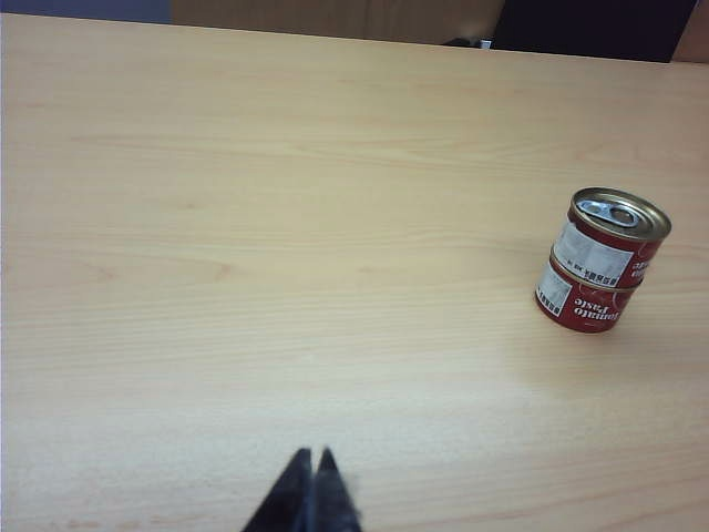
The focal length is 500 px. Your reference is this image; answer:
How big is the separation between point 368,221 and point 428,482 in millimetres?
216

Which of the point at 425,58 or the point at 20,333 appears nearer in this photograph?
the point at 20,333

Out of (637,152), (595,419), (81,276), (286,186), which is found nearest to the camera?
(595,419)

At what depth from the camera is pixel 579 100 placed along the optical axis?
706 mm

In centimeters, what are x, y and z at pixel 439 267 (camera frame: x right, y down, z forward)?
(5.3, 0.0, 35.6)

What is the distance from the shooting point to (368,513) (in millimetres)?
212

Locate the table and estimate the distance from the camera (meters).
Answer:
(223, 222), 0.371 meters

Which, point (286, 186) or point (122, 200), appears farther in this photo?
point (286, 186)

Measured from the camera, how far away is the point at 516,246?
38.9 centimetres

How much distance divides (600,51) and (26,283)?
1445 millimetres

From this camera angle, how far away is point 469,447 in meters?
0.243

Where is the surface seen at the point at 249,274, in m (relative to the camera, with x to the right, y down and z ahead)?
(-0.074, 0.005, 0.328)

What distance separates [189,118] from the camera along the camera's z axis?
1.678ft

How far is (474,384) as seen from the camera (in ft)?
0.899

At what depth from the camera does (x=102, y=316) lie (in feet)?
0.935

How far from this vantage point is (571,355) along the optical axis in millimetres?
300

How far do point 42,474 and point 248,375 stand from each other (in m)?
0.096

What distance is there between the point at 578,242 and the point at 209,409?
0.221 m
